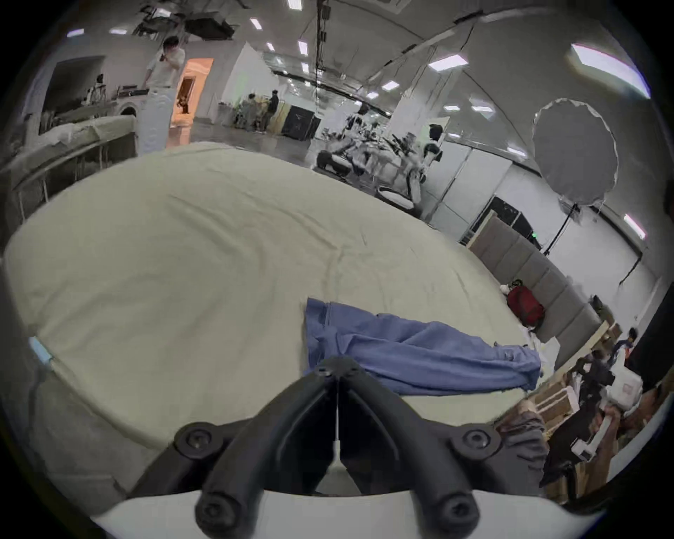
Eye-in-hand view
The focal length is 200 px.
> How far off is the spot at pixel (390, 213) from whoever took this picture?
approx. 0.93 m
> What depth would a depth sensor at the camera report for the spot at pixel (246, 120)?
approx. 4.75 m
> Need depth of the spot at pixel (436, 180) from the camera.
approx. 3.41 m
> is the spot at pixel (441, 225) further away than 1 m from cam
yep
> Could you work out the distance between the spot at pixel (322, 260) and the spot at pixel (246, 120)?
approx. 7.09 m
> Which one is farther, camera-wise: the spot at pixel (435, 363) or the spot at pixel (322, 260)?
the spot at pixel (322, 260)
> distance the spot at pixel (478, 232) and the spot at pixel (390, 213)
approx. 0.93 m
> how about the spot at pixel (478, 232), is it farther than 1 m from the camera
yep
